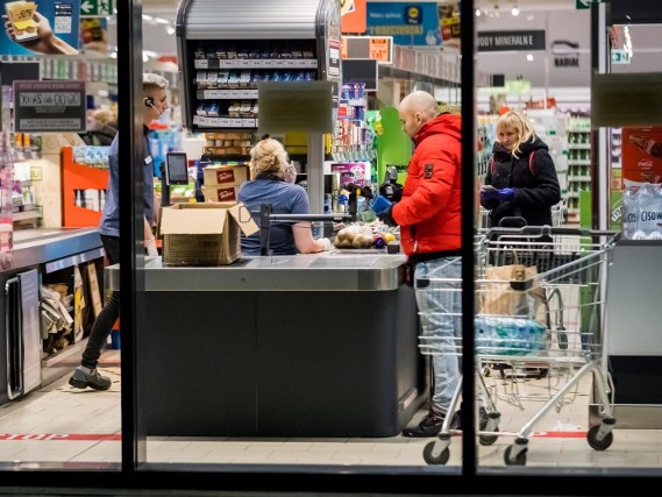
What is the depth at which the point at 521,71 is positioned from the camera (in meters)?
40.0

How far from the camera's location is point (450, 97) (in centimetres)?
2691

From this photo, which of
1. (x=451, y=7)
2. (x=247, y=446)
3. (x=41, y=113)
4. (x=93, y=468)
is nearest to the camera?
(x=93, y=468)

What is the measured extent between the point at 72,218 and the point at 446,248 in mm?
5797

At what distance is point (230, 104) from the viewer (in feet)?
45.8

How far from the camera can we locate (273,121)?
9.59 meters

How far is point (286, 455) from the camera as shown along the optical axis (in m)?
10.4

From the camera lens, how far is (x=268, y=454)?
10470mm

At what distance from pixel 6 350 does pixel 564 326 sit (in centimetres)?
404

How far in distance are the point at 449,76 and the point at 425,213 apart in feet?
44.4

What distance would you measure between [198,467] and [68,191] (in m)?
7.38

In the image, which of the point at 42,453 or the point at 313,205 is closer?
the point at 42,453

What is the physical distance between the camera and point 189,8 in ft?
45.3

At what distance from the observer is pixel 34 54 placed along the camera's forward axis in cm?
1256

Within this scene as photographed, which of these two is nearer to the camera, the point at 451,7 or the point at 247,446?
the point at 247,446

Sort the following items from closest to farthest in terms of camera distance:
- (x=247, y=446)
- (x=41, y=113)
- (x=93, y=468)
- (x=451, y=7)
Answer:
1. (x=93, y=468)
2. (x=247, y=446)
3. (x=41, y=113)
4. (x=451, y=7)

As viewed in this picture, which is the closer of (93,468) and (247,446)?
(93,468)

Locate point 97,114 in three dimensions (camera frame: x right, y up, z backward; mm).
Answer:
(-2135, 1221, -20573)

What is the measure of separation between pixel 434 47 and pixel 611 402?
546 inches

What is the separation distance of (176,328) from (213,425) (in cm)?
52

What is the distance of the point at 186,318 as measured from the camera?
1104cm

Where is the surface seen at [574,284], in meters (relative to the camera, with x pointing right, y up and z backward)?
(1.07, -0.16, -9.91)

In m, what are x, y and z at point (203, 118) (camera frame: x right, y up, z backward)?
(-0.79, 0.81, -13.94)
